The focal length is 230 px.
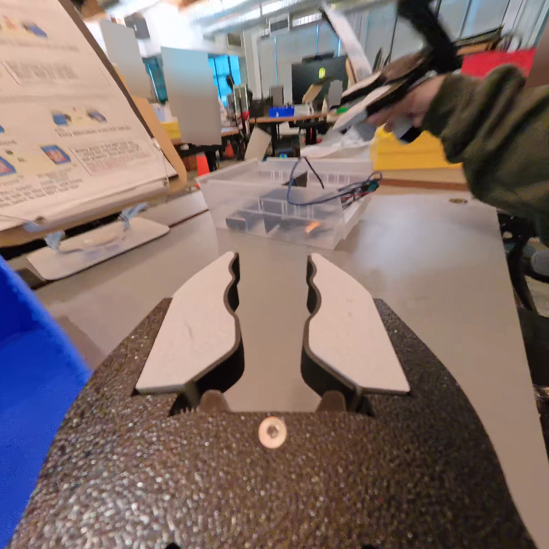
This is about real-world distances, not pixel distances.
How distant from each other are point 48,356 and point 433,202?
2.320 feet

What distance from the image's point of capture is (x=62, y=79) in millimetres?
352

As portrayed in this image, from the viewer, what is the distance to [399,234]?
41.1cm

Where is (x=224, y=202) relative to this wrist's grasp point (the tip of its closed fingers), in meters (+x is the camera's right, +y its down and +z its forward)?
(-0.096, -0.128, 0.297)

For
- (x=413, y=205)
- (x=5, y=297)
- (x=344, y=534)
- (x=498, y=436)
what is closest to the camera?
(x=344, y=534)

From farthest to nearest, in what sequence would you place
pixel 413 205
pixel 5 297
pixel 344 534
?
pixel 413 205 → pixel 5 297 → pixel 344 534

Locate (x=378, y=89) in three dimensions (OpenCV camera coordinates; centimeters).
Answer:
(15.9, -28.3, 35.2)

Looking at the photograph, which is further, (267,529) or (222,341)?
(222,341)

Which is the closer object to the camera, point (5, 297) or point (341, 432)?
point (341, 432)

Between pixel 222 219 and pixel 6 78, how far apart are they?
33.6 cm

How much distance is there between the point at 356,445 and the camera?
47 millimetres

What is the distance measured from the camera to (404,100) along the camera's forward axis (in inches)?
13.81

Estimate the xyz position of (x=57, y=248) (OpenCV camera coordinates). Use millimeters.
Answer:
(-404, -49, 429)

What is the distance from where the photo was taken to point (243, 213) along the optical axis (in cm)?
43.4

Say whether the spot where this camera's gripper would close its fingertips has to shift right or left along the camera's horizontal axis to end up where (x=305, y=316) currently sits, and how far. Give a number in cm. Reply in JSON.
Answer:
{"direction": "right", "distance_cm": 3.7}

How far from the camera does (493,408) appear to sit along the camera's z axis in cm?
17.7

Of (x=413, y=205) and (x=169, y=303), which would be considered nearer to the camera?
(x=169, y=303)

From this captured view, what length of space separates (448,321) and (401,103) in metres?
0.33

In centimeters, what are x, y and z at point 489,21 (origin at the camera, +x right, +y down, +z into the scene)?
(413.8, -488.2, 444.1)

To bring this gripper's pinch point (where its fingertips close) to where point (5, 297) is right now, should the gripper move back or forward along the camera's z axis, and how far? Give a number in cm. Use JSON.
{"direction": "forward", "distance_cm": 12.0}

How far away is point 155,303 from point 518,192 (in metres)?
0.51

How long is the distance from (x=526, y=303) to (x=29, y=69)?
1.80 metres

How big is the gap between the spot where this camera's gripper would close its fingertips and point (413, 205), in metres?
0.51

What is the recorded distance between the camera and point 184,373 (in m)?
0.06

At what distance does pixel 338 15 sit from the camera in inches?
41.46

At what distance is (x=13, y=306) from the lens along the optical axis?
271mm
